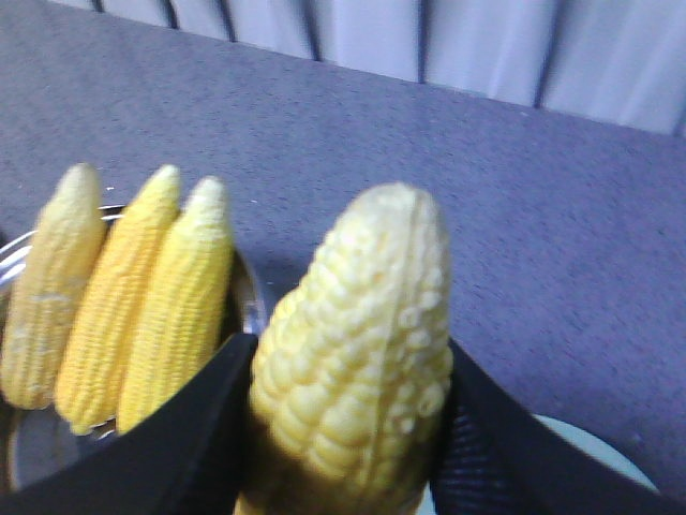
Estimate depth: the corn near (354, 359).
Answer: 8.6 cm
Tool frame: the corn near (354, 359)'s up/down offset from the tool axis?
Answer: Up by 2.2 cm
